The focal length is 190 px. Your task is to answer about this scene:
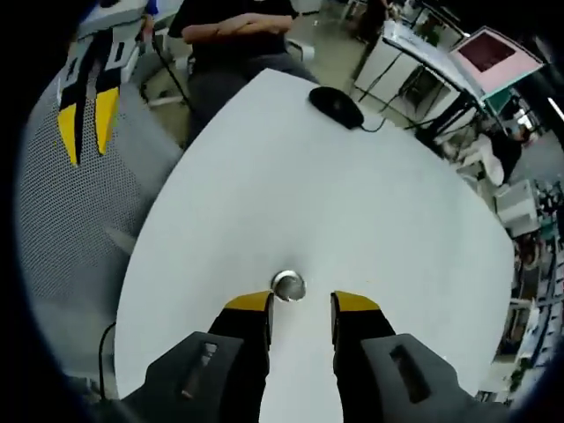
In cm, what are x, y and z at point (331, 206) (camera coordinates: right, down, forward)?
(5.2, -0.6, 25.8)

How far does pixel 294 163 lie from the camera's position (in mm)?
266

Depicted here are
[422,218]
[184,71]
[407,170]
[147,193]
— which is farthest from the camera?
[184,71]

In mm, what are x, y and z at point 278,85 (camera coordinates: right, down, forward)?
(-33, -252, 315)

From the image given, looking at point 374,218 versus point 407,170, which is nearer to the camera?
point 374,218

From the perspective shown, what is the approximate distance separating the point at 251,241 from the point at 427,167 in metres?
0.390

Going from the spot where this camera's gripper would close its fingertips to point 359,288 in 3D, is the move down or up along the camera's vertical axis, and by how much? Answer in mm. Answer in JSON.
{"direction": "down", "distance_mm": 53}

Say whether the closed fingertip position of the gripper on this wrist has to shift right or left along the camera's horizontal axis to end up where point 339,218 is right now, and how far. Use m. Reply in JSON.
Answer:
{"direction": "right", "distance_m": 0.052}

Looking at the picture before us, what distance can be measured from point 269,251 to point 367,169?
203mm

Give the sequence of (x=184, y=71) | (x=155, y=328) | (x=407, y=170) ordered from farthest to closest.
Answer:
1. (x=184, y=71)
2. (x=407, y=170)
3. (x=155, y=328)

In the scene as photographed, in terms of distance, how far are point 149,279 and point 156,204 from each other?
0.107 meters

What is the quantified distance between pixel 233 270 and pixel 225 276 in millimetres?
13

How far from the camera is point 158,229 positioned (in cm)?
20.3

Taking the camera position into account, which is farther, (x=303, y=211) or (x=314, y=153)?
(x=314, y=153)

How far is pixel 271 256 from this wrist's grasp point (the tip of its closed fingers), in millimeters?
104

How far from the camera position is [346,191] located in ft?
0.882

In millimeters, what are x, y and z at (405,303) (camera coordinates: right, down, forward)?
(181, 151, 236)

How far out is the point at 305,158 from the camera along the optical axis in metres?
0.272

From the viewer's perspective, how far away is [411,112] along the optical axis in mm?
1656

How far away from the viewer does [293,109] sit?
29.9cm

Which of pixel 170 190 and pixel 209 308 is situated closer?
pixel 209 308

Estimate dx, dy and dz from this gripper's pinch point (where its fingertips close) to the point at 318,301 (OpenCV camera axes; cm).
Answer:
(1.9, 6.1, 8.9)

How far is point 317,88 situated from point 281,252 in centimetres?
29.7

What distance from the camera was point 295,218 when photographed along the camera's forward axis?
24.3 centimetres

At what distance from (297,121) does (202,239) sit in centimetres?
23.8

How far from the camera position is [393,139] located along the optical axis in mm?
328

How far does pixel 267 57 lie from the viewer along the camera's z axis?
59.4cm
